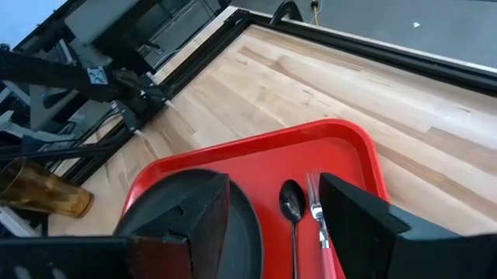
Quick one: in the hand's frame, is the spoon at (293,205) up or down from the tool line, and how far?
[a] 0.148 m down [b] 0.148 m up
[a] 0.148 m down
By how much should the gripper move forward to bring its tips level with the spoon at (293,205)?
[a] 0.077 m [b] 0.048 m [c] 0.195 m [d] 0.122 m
[c] 0.195 m
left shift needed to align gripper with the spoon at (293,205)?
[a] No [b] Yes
[a] No
